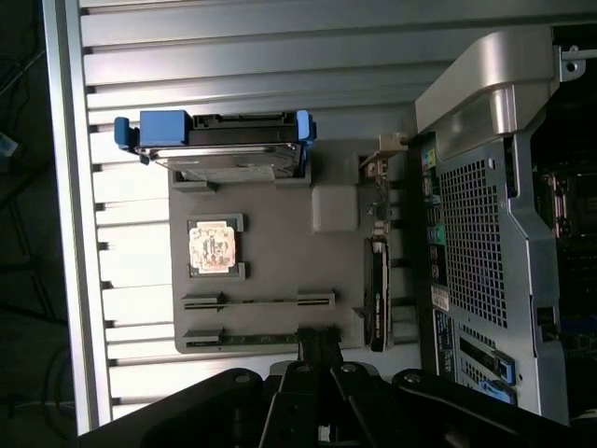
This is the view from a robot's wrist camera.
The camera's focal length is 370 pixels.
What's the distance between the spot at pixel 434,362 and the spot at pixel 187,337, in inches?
9.4
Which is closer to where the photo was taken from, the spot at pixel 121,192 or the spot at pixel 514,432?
spot at pixel 514,432
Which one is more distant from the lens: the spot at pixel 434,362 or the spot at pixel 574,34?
spot at pixel 434,362
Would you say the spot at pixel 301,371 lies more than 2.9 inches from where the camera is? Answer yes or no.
Yes.
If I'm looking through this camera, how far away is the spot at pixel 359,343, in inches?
13.9
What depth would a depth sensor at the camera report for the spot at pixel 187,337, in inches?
13.5
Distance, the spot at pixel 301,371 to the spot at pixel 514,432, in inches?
2.1
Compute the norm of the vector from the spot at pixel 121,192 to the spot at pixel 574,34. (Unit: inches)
14.9
